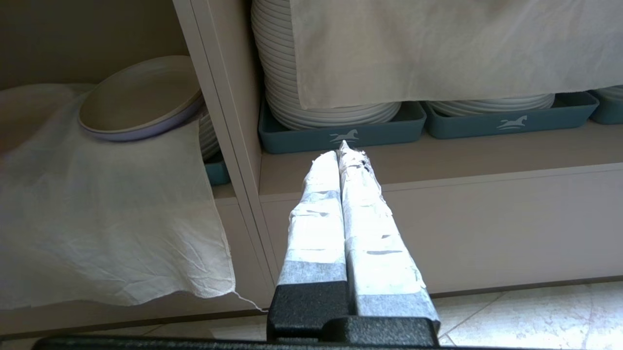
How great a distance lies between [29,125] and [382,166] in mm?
531

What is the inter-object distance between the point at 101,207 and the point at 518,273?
27.74 inches

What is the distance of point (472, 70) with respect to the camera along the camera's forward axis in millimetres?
377

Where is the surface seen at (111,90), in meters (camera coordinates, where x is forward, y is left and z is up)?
(0.470, 0.313, 0.132)

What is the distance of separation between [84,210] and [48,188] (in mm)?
53

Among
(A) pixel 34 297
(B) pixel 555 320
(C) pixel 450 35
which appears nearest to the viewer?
(C) pixel 450 35

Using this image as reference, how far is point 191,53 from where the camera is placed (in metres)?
0.277

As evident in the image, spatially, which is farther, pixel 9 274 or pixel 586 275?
pixel 586 275

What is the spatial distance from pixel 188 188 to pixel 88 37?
0.412 meters

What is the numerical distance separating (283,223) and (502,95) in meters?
0.345

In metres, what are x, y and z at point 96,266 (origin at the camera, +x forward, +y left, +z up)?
(0.438, 0.313, -0.129)

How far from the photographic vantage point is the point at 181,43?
1.908 feet

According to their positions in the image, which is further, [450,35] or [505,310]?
[505,310]

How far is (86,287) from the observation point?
46.1 cm

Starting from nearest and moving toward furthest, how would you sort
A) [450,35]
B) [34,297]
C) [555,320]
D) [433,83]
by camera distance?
[450,35] → [433,83] → [34,297] → [555,320]

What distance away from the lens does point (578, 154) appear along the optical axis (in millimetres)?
415

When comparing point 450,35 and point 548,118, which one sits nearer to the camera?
point 450,35

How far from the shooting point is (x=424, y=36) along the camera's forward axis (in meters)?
0.347

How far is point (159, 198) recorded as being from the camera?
40.5cm

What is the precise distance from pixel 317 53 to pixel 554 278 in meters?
0.639

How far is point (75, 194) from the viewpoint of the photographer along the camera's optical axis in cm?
39.7

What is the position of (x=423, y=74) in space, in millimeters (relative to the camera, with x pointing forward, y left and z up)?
(383, -135, 128)

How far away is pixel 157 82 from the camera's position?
1.589 feet
